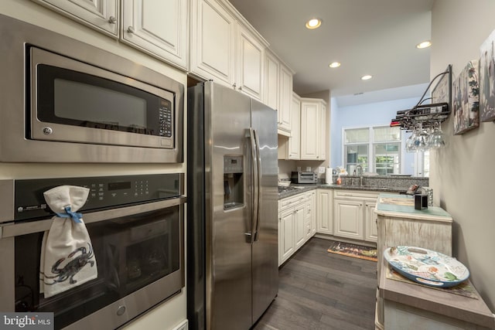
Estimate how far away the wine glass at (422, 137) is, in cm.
161.0
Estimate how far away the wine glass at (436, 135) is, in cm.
152.9
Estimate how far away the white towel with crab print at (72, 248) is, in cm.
71.0
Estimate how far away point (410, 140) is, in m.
1.71
